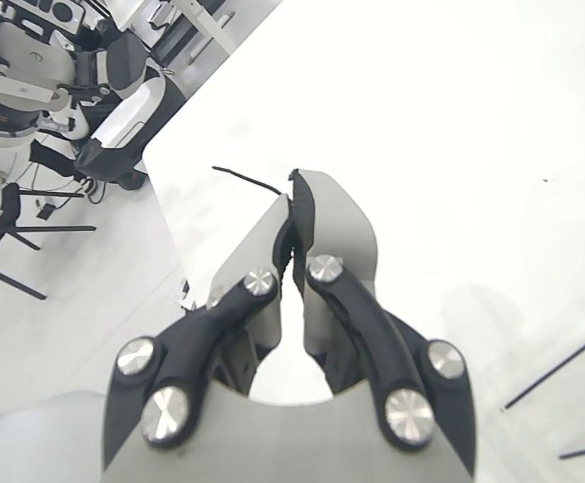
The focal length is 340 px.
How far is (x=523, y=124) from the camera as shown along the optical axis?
0.272m

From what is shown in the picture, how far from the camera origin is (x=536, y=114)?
269 millimetres

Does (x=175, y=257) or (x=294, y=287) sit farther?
(x=175, y=257)

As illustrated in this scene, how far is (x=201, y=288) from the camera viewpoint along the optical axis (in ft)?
1.398

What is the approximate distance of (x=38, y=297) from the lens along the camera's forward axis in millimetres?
2162

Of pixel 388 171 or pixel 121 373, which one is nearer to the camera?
pixel 121 373

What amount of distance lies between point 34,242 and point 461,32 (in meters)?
3.108

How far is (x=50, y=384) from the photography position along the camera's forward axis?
1.881m

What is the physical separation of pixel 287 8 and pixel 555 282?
0.587 metres

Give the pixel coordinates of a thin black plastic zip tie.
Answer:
(246, 178)

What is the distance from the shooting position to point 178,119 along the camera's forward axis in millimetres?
603

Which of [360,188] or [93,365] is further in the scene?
[93,365]

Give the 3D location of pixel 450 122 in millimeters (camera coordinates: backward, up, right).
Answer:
(-310, 126, 168)

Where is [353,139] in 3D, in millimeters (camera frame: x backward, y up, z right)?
(-370, 127, 79)

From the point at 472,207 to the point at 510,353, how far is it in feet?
0.394

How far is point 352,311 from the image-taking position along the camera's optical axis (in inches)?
3.12

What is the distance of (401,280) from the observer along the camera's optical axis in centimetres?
29.8

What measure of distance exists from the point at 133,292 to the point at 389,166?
66.79 inches
